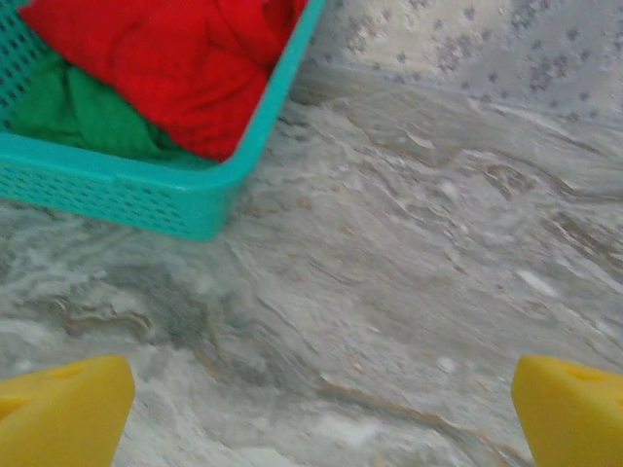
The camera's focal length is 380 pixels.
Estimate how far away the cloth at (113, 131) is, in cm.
30.5
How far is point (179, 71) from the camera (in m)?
0.302
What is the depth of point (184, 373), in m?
0.235
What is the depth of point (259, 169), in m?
0.347
